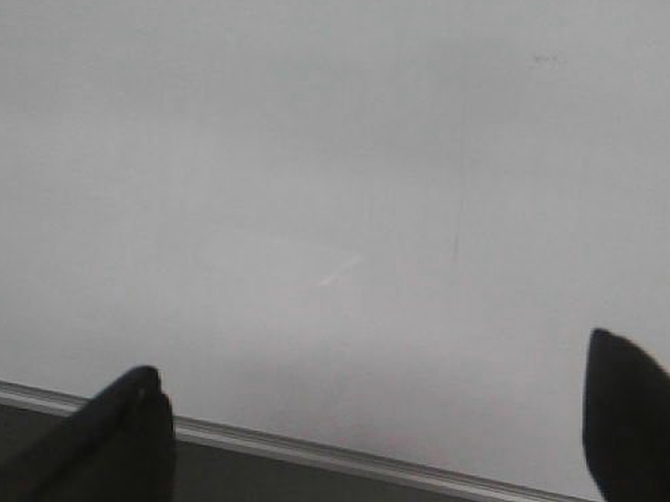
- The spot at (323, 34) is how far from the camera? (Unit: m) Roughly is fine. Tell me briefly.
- Estimated at 0.29 meters.
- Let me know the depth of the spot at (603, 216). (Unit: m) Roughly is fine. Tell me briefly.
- Estimated at 0.30 meters.
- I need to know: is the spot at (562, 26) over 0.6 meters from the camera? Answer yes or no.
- no
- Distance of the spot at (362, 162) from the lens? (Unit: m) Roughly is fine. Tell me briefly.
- That's 0.31 meters.
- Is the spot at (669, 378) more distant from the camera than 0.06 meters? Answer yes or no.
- yes
